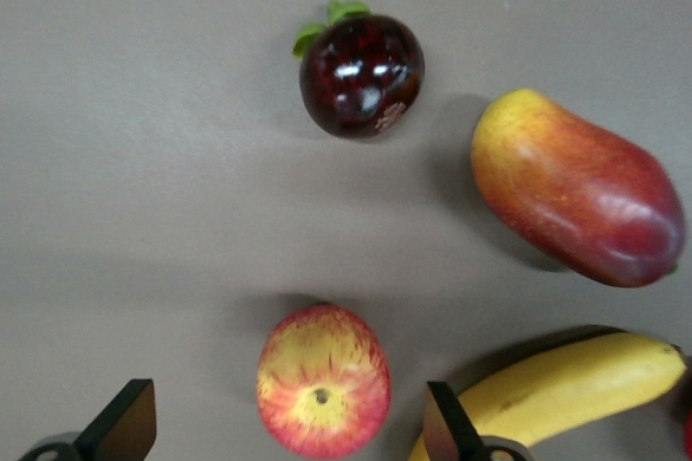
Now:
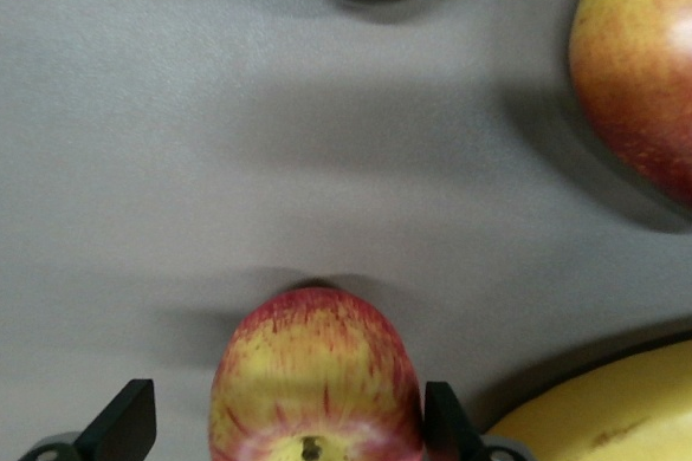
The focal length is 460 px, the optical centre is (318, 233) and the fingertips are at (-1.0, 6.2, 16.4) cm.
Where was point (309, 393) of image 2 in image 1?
[320, 358]
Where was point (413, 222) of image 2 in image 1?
[383, 263]
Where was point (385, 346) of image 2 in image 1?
[365, 336]
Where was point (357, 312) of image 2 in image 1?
[348, 318]
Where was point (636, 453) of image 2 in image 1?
[528, 414]
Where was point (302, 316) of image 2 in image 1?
[314, 318]
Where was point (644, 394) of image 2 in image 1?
[534, 376]
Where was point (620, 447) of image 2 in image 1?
[517, 410]
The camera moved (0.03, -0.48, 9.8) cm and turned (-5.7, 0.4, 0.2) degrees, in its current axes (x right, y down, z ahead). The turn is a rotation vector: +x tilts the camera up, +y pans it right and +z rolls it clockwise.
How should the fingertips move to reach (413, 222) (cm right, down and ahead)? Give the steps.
Same point in image 1: (383, 263)
Lens distortion: small
With the camera's turn undone = (383, 263) rotated by (5.7, -0.4, -0.2) degrees = (380, 217)
Parallax in x = 380 - 413 = -33 px
Pixels from centre = 380 - 318 = 62 px
Depth = (focal length * move right - pixels from centre * move ahead) / parallax = (460 * 0.03 - 62 * 9.8) / (-33) = (13.8 - 607.6) / (-33) = -593.8 / (-33) = 18.0 cm
Right of the camera = (x - centre x) * depth / focal length = (413 - 318) * 18.0 / 460 = 3.7 cm
Down from the camera = (y - centre y) * depth / focal length = (222 - 233) * 18.0 / 460 = -0.4 cm
From the fingertips = (right, down, depth) - fingertips = (3.7, -0.4, 18.0) - (-1.0, 6.2, 16.4) = (4.7, -6.6, 1.6) cm
Between the fingers? no
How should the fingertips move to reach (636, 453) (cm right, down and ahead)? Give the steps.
Same point in image 1: (528, 414)
Lens distortion: small
With the camera's turn undone = (528, 414) rotated by (5.7, -0.4, -0.2) degrees = (518, 362)
Parallax in x = 518 - 636 = -118 px
Pixels from centre = 518 - 318 = 200 px
Depth = (focal length * move right - pixels from centre * move ahead) / parallax = (460 * 0.03 - 200 * 9.8) / (-118) = (13.8 - 1960) / (-118) = -1946.2 / (-118) = 16.5 cm
Right of the camera: about 11.6 cm
Down from the camera: about 8.0 cm
From the fingertips = (right, down, depth) - fingertips = (11.6, 8.0, 16.5) - (-1.0, 6.2, 16.4) = (12.6, 1.8, 0.1) cm
Between the fingers? no
